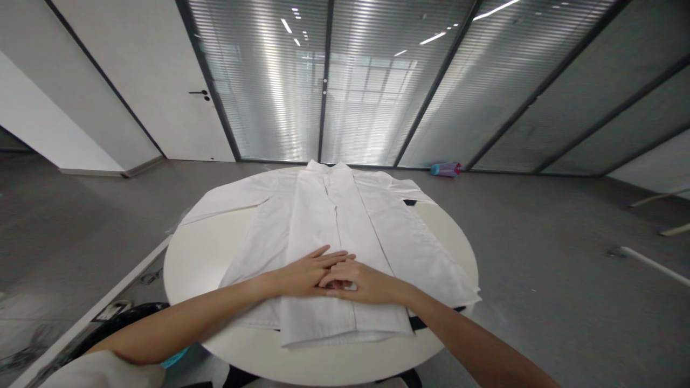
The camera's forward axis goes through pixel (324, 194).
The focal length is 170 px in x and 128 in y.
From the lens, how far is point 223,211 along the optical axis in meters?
0.514

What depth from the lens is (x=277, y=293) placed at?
0.305 meters

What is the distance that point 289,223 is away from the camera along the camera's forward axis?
474 millimetres

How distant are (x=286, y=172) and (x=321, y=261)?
50.2 centimetres

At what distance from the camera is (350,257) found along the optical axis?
0.372 metres

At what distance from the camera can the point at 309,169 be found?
28.31 inches

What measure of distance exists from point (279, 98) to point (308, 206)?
390.3 centimetres

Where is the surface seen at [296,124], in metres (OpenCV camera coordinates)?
(-0.827, -2.724, 5.006)

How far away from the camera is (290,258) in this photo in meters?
0.380

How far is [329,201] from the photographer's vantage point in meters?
0.552

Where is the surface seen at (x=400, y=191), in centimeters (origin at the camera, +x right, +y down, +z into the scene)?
(28.5, -1.4, 64.3)

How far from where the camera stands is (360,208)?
0.540m

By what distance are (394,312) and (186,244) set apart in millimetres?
483

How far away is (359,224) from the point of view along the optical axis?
0.473m

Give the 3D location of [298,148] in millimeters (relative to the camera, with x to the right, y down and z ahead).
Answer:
(-819, -1899, 5338)

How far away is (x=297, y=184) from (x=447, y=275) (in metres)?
0.539
